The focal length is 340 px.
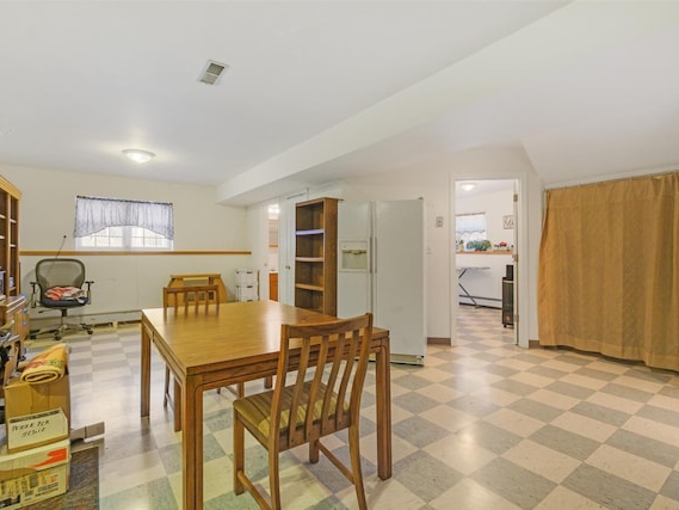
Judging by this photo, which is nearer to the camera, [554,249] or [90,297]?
[554,249]

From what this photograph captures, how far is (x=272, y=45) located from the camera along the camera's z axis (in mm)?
2055

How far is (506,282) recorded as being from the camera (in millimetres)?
5087

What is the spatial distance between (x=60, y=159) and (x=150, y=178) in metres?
1.30

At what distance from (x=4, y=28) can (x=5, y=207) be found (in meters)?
2.60

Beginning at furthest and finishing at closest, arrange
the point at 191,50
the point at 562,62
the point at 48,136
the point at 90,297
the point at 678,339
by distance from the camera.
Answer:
the point at 90,297 → the point at 48,136 → the point at 678,339 → the point at 191,50 → the point at 562,62

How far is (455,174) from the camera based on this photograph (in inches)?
166

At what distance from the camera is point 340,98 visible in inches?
108

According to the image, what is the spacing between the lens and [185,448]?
1248 mm

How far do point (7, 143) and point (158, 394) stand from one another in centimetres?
350

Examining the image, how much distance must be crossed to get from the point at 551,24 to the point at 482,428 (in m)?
2.36

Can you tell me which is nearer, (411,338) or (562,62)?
(562,62)

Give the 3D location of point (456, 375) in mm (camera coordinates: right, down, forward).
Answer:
(1079, 1112, 3174)

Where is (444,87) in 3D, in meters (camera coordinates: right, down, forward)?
(0.70, -1.12, 2.30)

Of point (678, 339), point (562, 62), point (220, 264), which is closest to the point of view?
point (562, 62)

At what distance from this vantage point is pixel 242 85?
2.54 m

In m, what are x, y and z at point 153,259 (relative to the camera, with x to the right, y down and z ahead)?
(-3.16, 0.08, 5.82)

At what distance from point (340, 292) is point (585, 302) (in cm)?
267

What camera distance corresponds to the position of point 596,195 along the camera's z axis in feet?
12.0

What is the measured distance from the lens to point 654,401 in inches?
103

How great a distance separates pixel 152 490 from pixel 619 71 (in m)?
3.16

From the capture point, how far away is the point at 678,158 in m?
3.12

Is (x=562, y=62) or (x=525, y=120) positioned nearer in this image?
(x=562, y=62)
